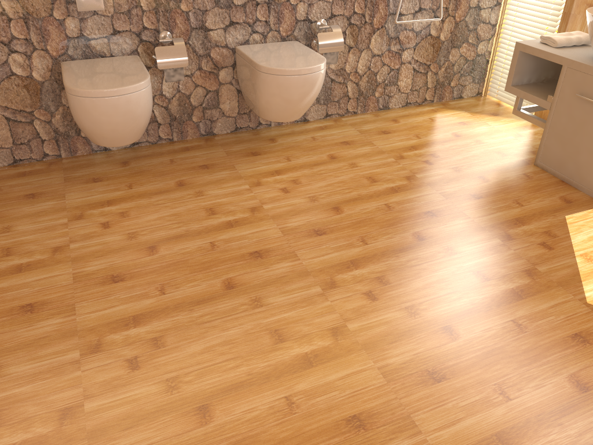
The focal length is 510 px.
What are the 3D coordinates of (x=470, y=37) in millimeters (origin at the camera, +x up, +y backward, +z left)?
(1210, -3368, -1141)

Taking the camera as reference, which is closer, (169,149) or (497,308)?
(497,308)

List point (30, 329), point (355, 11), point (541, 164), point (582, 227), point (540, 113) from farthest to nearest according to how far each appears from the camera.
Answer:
point (540, 113) → point (355, 11) → point (541, 164) → point (582, 227) → point (30, 329)

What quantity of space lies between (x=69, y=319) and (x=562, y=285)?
5.81 feet

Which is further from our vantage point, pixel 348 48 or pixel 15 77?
pixel 348 48

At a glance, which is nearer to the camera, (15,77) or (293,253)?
(293,253)

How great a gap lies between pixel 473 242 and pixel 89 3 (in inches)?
80.9

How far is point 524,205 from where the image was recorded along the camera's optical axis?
241 centimetres

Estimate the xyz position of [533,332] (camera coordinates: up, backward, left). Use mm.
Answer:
(-367, -1708, -787)

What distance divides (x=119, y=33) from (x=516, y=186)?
6.93 feet

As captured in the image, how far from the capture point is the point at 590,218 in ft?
7.59

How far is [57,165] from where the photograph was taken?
2.69 meters

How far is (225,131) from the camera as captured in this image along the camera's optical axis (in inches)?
119

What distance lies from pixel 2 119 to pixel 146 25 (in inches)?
33.1

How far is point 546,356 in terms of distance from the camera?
1.62m

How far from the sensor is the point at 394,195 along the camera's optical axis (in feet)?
8.10

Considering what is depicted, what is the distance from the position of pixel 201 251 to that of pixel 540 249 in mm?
1386

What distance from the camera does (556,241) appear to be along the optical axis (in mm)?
2157

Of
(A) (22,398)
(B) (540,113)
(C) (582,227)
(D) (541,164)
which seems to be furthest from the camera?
(B) (540,113)

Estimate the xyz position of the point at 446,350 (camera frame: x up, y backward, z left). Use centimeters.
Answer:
(-41, -164, -48)

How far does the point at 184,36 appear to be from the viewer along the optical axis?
2.66m

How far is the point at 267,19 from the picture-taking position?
2784 mm

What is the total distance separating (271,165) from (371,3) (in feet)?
3.77
